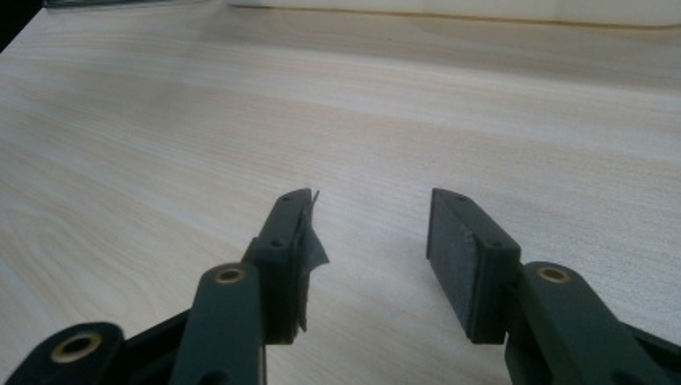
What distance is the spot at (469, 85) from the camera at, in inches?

6.0 inches

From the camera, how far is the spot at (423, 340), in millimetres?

115 millimetres

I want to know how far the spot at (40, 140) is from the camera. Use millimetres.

265 millimetres

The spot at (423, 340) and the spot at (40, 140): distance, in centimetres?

31.0 centimetres

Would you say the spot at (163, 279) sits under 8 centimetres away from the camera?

no

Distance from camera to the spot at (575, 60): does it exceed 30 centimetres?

no

